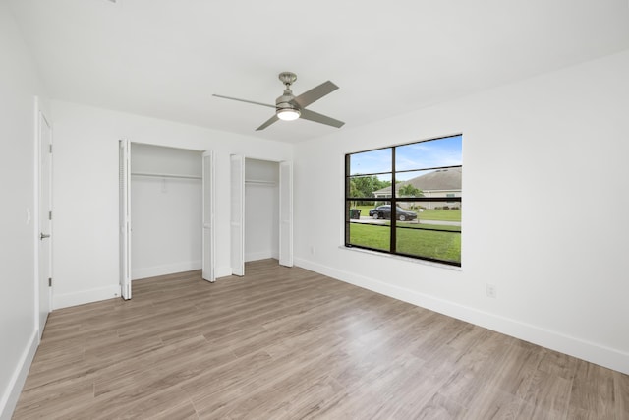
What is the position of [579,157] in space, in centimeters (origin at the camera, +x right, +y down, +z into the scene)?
(234, -46, 241)

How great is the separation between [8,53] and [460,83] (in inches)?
143

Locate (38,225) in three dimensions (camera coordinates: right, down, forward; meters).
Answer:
(-2.50, 0.14, 2.47)

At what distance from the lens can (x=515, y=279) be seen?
2.78 metres

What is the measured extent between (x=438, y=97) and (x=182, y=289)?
439 cm

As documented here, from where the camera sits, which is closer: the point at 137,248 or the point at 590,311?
the point at 590,311

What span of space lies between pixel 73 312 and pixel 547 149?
5.47 meters

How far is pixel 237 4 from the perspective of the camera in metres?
1.72

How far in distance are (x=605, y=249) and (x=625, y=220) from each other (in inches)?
10.5

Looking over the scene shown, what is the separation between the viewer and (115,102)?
345cm

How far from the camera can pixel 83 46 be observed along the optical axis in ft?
7.22

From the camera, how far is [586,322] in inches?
94.1

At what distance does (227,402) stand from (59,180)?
346cm

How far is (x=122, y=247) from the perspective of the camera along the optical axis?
3803mm

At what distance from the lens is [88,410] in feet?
5.71

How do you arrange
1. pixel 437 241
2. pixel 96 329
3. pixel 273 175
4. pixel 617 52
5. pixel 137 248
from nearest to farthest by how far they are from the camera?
pixel 617 52 → pixel 96 329 → pixel 137 248 → pixel 273 175 → pixel 437 241

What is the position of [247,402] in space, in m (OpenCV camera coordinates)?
(-0.45, 1.30, 1.84)

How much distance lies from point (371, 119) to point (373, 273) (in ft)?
7.64

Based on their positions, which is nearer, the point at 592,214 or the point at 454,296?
the point at 592,214

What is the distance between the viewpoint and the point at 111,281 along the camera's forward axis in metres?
3.77

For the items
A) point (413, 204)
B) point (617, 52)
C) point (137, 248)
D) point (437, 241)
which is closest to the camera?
point (617, 52)

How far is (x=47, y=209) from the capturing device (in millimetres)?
3129

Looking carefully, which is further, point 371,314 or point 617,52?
point 371,314
